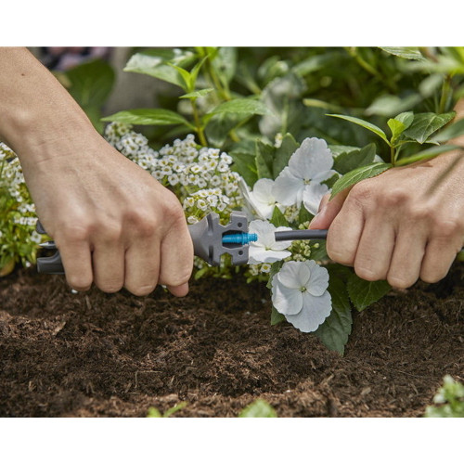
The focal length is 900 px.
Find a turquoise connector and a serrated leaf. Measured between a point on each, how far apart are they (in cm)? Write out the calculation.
Turquoise connector: at (239, 238), depth ≈ 54.6 cm
Serrated leaf: at (148, 117), depth ≈ 62.5 cm
Gap across the image ≈ 10.4 cm
Depth gap = 62.5 − 54.6 = 7.9 cm
Straight-line distance = √(gap across the image² + depth gap²) = √(10.4² + 7.9²) = 13.1 cm
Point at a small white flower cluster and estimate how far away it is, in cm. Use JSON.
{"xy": [184, 170], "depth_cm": 59.9}
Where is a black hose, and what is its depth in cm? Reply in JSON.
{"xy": [301, 235], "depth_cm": 54.5}
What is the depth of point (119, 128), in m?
0.637
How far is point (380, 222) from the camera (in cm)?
52.1
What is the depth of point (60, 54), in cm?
78.4
